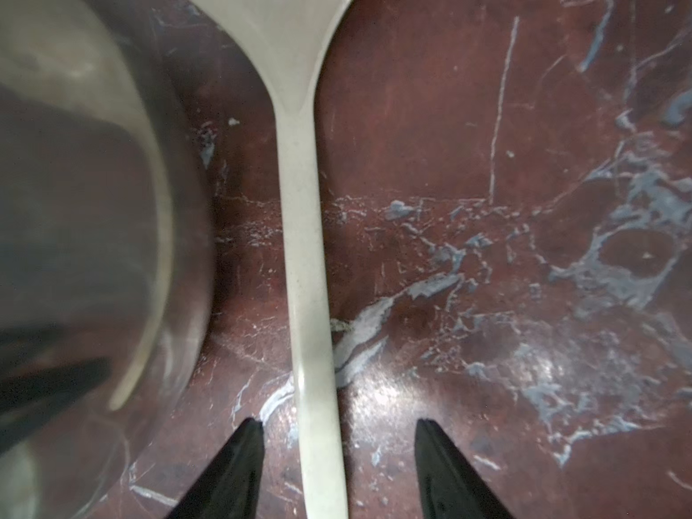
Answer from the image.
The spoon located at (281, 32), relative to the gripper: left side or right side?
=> That's left.
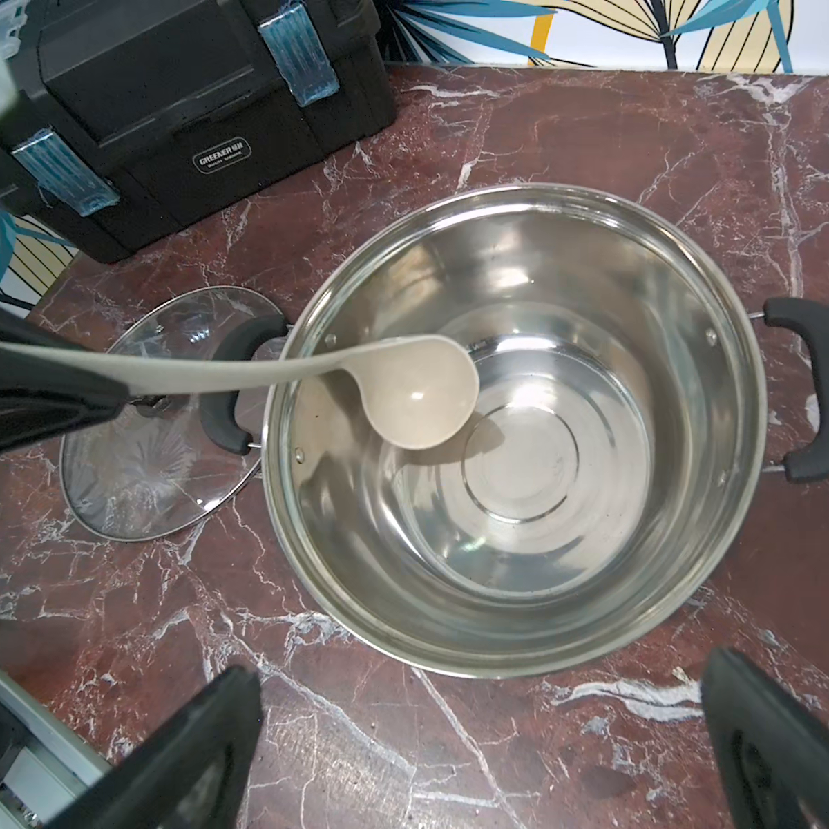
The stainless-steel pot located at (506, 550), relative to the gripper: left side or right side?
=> That's right.
